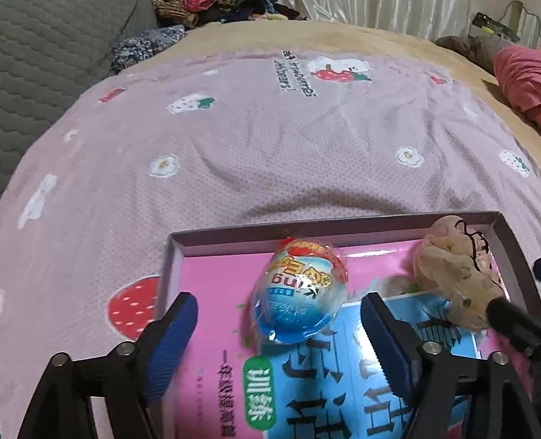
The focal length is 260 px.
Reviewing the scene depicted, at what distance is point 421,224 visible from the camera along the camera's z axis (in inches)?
7.39

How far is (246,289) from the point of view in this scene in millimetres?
182

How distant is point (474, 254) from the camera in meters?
0.127

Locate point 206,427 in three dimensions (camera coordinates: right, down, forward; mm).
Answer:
(-43, 133, 121)

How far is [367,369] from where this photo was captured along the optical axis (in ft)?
0.461

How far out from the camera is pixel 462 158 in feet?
0.835

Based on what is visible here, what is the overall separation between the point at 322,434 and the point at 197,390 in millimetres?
86

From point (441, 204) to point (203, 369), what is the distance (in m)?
0.252

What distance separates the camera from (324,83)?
384mm

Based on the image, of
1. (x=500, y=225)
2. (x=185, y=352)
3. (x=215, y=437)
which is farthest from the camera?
(x=500, y=225)

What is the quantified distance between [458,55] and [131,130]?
1.463 metres

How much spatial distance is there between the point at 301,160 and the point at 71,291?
0.257 meters

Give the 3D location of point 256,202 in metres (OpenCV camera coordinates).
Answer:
(-0.012, -0.014, 0.219)

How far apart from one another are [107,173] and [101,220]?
0.074 meters

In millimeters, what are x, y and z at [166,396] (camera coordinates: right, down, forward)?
(-68, 112, 124)

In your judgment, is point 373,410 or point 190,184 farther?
point 190,184

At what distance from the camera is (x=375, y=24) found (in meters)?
1.651

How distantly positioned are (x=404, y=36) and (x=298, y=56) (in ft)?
2.972

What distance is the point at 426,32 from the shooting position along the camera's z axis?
1663 millimetres

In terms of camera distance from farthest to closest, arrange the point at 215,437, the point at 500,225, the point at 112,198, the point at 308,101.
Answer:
the point at 308,101, the point at 112,198, the point at 500,225, the point at 215,437

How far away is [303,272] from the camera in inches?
5.41

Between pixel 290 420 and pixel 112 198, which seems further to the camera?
pixel 112 198

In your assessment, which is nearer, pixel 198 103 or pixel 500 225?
pixel 500 225
